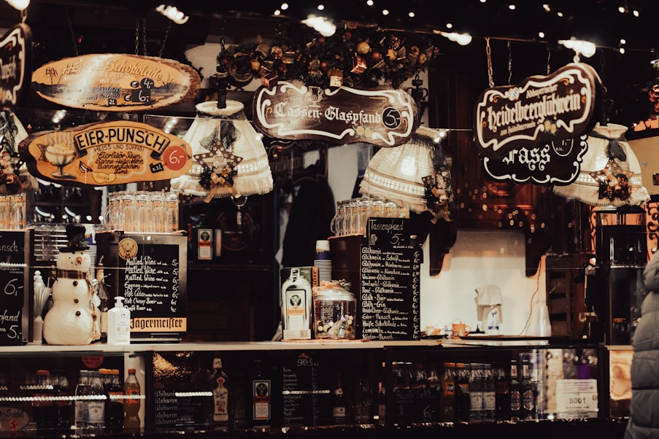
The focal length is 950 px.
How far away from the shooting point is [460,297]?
8.52 m

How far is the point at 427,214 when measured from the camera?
8132 mm

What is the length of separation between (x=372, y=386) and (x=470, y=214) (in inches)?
110

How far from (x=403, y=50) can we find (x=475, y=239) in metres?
3.10

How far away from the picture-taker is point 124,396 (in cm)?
542

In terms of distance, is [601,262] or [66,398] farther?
[601,262]

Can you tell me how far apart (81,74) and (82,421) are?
6.31 feet

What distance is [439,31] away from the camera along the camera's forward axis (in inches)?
188

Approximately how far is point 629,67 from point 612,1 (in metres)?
2.93

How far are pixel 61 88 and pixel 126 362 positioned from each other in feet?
5.15

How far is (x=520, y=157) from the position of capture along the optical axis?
626 centimetres

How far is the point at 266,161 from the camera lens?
20.7 feet

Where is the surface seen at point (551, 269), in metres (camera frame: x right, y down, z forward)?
(1.98, 0.45, 8.49)

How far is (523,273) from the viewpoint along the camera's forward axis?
8.68m

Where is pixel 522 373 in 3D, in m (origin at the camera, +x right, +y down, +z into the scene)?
(1.24, 0.99, 6.09)

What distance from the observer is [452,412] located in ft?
19.5

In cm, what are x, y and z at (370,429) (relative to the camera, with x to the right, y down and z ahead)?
(24, 124, 562)

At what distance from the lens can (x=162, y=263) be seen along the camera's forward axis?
5855 millimetres

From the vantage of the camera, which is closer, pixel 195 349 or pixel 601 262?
pixel 195 349

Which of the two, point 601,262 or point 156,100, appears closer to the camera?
point 156,100

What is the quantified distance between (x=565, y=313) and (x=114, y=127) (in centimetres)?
458
